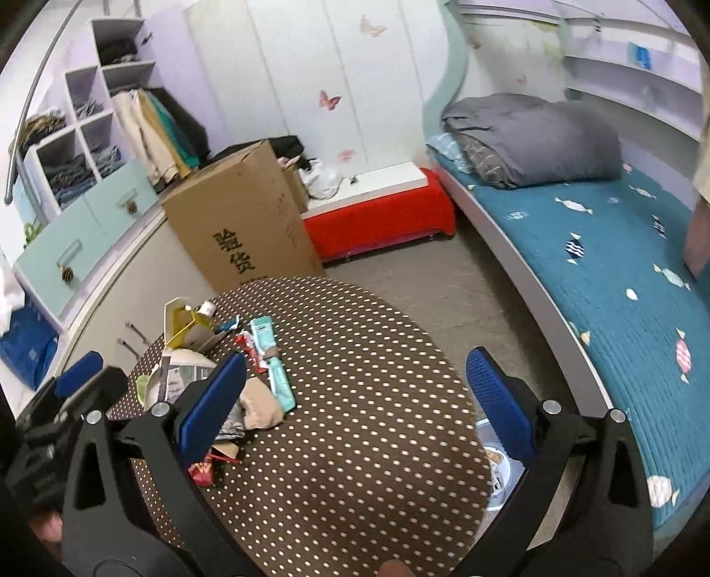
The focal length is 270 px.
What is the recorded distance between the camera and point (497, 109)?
1098 millimetres

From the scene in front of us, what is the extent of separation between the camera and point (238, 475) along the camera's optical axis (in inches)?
8.32

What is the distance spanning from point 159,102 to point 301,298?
4.514 feet

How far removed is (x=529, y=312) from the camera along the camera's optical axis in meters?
1.018

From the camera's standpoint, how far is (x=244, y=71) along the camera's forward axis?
1138mm

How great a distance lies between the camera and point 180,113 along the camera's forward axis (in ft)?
3.488

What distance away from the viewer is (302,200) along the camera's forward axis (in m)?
1.395

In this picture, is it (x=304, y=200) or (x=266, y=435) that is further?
(x=304, y=200)

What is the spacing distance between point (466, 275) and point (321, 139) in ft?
3.666

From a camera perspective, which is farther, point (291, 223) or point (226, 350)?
point (291, 223)

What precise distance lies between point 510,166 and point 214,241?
1251 mm

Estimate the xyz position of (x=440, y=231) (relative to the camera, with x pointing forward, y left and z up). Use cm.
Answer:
(150.5, -47.8, 24.1)

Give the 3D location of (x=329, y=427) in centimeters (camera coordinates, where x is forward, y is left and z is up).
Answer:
(23.9, 2.7, -15.2)

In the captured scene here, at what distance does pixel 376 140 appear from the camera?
1.492 meters

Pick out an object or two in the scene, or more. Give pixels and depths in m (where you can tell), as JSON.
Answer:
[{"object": "red bench", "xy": [381, 218], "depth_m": 1.419}, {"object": "white bowl", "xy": [501, 466], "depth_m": 0.585}, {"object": "teal wrapper", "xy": [275, 368], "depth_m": 0.293}, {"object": "tall cardboard box", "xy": [244, 222], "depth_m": 0.994}, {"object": "carton", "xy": [186, 323], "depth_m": 0.314}, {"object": "teal cover", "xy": [599, 248]}]

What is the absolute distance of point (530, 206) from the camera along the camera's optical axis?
871 mm

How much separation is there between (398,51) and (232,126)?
1.059m
